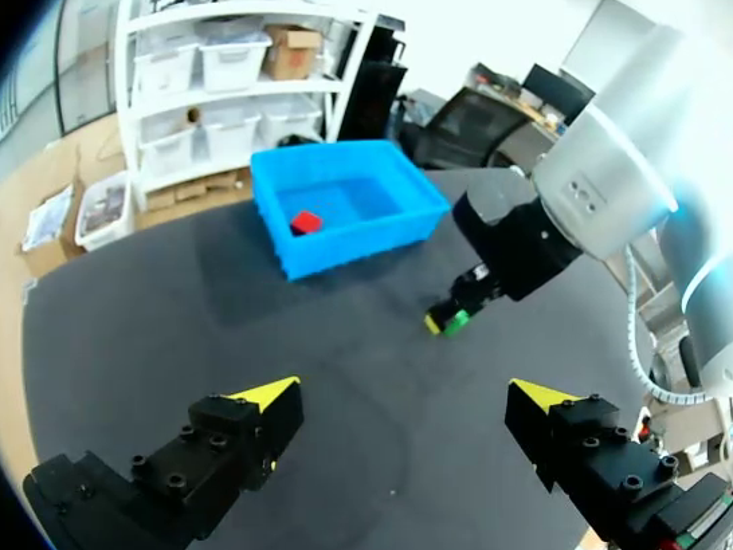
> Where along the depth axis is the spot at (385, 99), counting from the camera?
1.536 meters
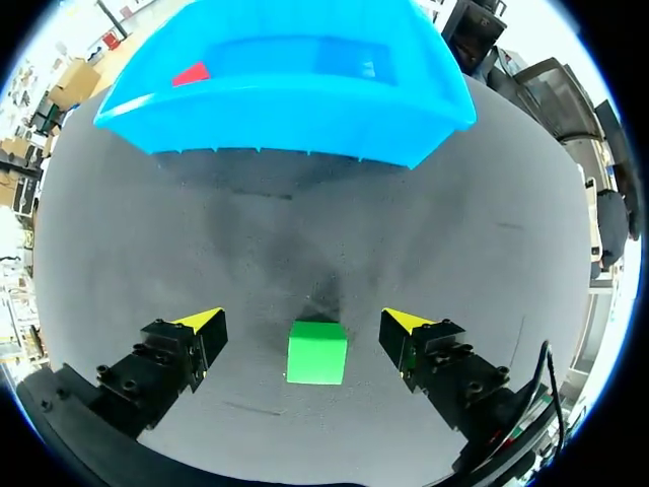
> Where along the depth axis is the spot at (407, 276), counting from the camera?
0.125 meters
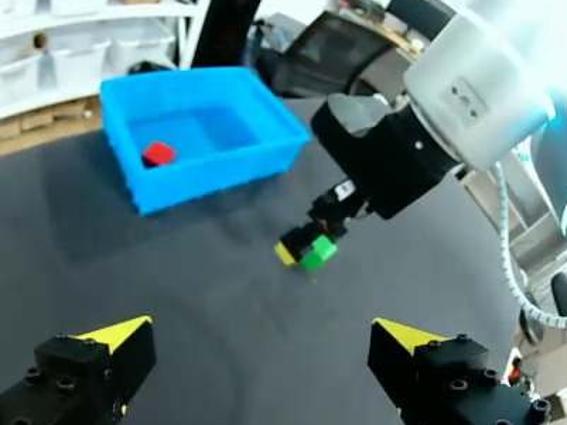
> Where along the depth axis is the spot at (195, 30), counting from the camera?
1.256 meters
